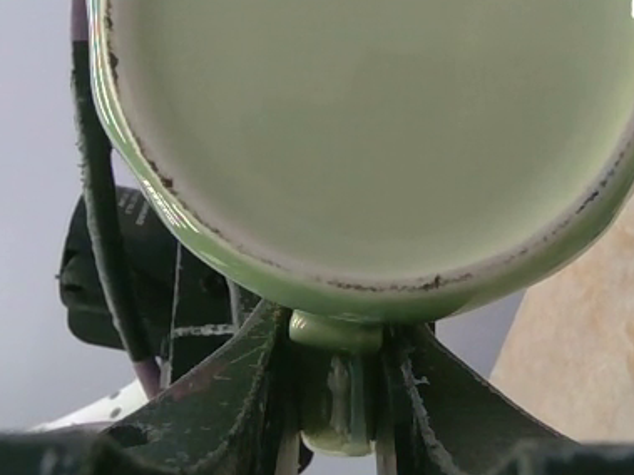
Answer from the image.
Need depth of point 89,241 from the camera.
0.293m
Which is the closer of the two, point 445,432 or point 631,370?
Point 445,432
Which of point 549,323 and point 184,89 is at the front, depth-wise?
Point 184,89
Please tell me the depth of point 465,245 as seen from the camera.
0.092m
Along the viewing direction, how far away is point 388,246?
0.093m
